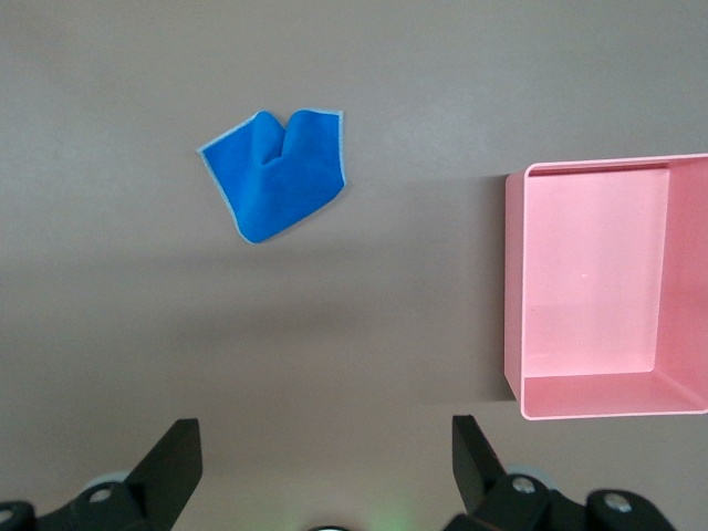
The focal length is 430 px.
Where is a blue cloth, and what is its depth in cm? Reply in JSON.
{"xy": [277, 174], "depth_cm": 52.4}
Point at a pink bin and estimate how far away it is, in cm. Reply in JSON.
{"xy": [605, 301], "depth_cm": 61.4}
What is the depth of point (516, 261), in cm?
54.4
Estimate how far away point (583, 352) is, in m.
0.628
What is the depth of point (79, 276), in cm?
63.1
